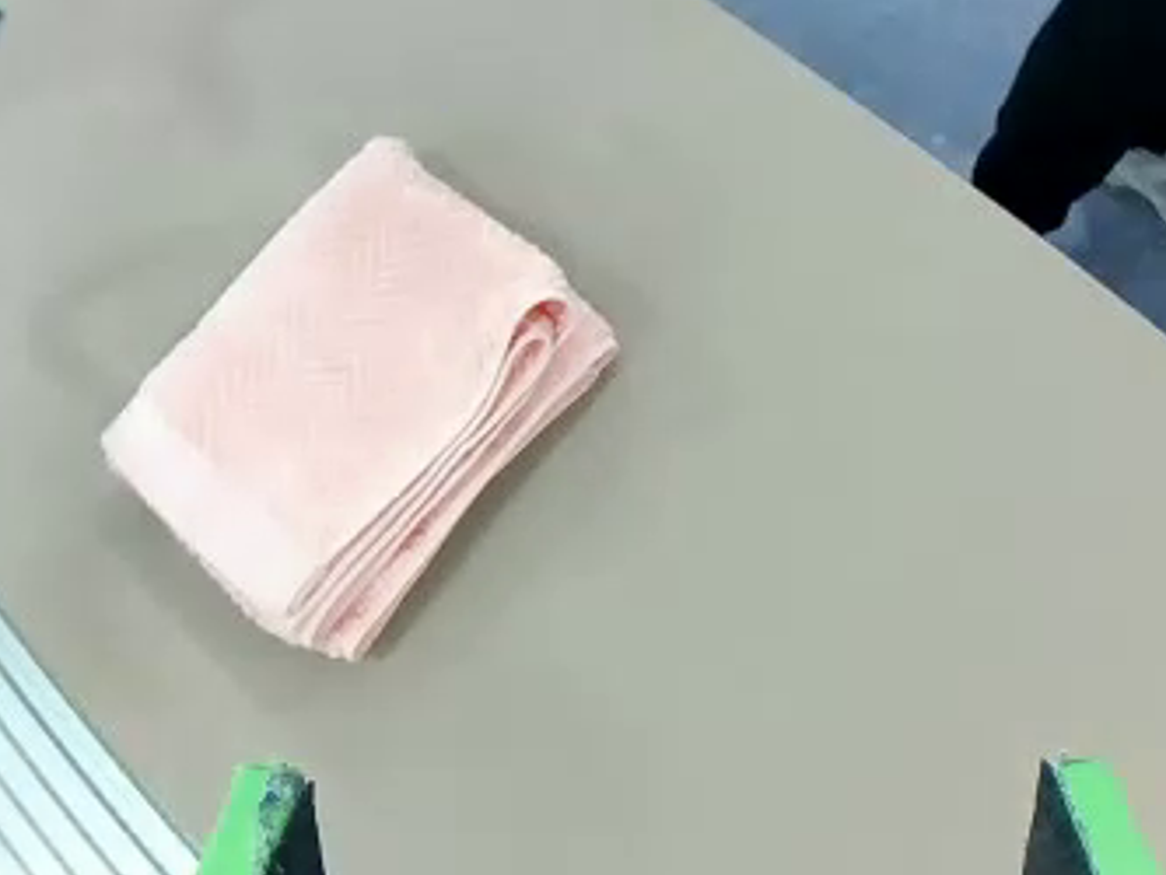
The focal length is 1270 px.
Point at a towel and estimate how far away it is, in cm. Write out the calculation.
Position in the image: (365, 390)
Edge pixels: (207, 572), (503, 226)
Apparent span = √((503 − 207)² + (572 − 226)²) = 455 px
Actual span ≈ 25.2 cm
Depth = focal length × actual span ÷ apparent span = 1270 × 25.2 ÷ 455 = 70.3 cm
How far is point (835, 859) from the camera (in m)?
0.65
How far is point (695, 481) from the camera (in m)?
0.71
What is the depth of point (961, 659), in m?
0.67
